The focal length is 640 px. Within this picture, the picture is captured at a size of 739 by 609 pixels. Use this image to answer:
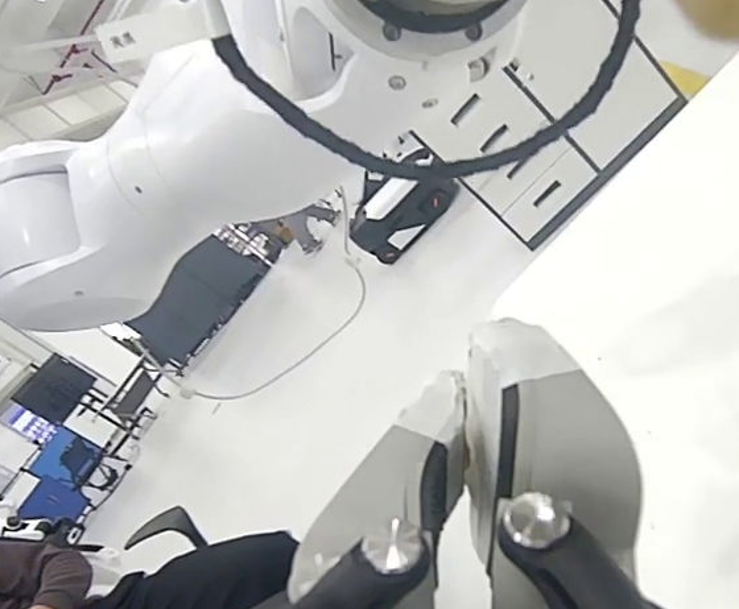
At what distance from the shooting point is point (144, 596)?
1310mm

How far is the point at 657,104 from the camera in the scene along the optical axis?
2.41 metres

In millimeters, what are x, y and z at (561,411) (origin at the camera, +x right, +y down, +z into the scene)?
(32, 18, 100)

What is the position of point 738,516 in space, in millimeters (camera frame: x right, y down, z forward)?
(162, 93, 252)

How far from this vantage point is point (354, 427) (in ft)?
9.18

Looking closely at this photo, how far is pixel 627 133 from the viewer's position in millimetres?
2452

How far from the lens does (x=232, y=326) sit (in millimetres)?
5353

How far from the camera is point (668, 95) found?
7.853ft

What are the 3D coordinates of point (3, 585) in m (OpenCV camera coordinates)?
(-0.702, 0.538, 1.183)

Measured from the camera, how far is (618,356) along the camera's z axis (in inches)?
15.75

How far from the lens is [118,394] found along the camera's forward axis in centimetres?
522.0

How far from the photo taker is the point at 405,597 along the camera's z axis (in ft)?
0.27
